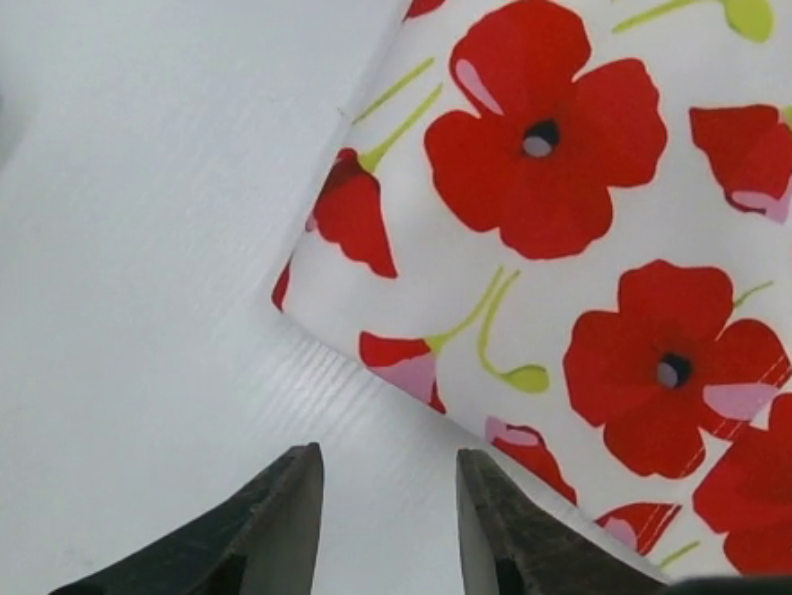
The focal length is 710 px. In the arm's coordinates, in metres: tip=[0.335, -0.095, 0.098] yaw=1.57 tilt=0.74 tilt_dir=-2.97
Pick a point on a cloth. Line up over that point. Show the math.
Cloth: pixel (647, 216)
Where the gripper would land: (421, 411)
Gap right in the picture: about 0.061 m
Gap up in the picture: about 0.054 m
Picture right, in the arm's axes = (cos(yaw), sin(yaw)) = (cos(1.57), sin(1.57)) = (0.001, 1.000)
Picture up, in the arm's axes = (-sin(yaw), cos(yaw)) = (-1.000, 0.001)
Move = gap right * picture right + gap up * picture up = 0.061 * (0.001, 1.000) + 0.054 * (-1.000, 0.001) = (-0.054, 0.061) m
New position = tip + move = (0.335, -0.095) + (-0.054, 0.061) = (0.281, -0.034) m
Length of the move = sqrt((-0.054)^2 + 0.061^2) = 0.081 m
Lined up already (within 0.02 m)? 0.081 >= 0.02, so no
